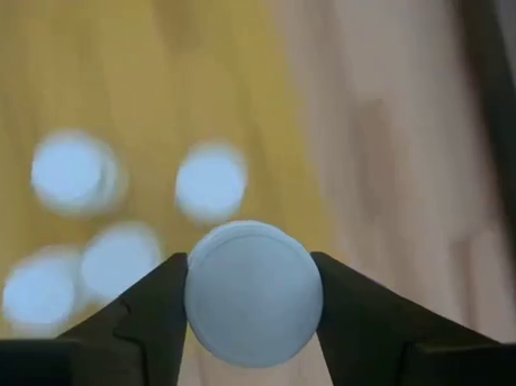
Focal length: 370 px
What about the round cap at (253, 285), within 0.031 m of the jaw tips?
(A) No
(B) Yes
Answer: (B)
